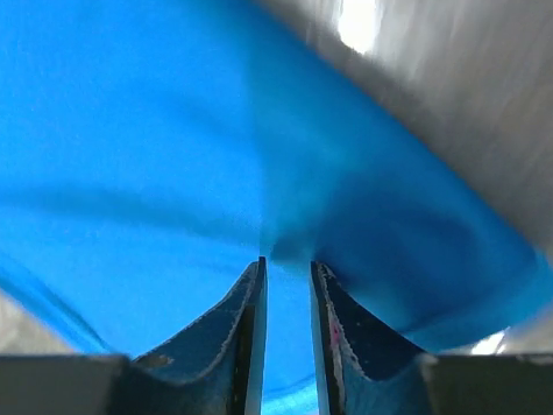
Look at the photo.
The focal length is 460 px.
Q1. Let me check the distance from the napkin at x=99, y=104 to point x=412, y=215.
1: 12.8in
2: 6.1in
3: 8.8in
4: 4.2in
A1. 4

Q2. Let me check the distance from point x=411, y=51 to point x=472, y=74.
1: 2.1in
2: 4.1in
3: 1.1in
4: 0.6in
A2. 4

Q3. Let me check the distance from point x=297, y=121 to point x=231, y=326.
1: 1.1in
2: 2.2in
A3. 2

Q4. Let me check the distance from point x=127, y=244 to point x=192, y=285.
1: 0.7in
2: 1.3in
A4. 2

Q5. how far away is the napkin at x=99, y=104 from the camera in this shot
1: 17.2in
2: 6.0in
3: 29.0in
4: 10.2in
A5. 2

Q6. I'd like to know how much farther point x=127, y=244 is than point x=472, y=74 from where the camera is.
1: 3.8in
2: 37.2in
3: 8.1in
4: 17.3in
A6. 1

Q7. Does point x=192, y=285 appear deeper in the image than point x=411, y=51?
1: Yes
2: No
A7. 1

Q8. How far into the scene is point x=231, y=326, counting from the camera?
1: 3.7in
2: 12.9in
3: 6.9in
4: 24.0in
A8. 1

